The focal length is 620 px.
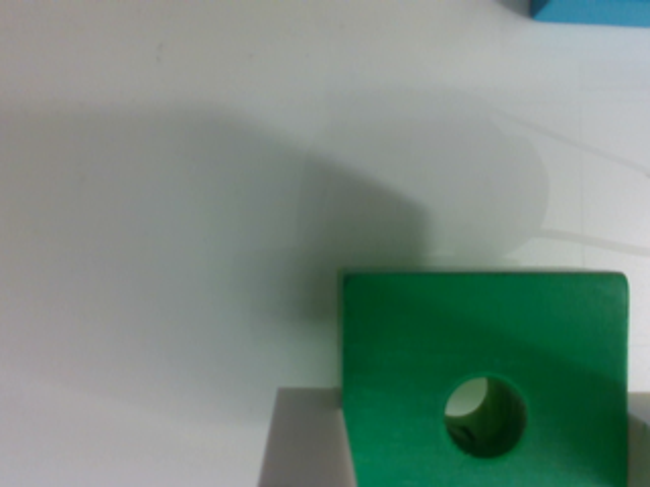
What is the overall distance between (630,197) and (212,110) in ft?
0.390

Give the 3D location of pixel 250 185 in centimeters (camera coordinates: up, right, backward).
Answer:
(1.6, -2.1, -17.3)

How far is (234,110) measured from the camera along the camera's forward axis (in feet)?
0.566

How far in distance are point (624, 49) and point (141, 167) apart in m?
0.138

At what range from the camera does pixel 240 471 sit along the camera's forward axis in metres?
0.176

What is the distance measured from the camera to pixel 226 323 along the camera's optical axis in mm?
175

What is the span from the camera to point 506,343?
107 mm

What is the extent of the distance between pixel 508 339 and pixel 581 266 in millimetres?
80

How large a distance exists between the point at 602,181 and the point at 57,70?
15.3 cm

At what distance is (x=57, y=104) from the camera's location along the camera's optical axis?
0.171m

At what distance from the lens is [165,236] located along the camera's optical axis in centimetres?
17.3

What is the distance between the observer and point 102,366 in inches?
6.86

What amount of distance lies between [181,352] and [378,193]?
7.1cm

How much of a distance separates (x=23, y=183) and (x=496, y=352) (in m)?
0.134

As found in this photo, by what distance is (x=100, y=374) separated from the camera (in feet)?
0.572

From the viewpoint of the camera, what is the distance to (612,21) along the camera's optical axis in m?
0.171

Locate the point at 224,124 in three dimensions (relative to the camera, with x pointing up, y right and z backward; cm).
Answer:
(3.3, -2.8, -17.3)

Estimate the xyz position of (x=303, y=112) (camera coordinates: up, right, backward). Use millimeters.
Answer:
(36, -6, -173)
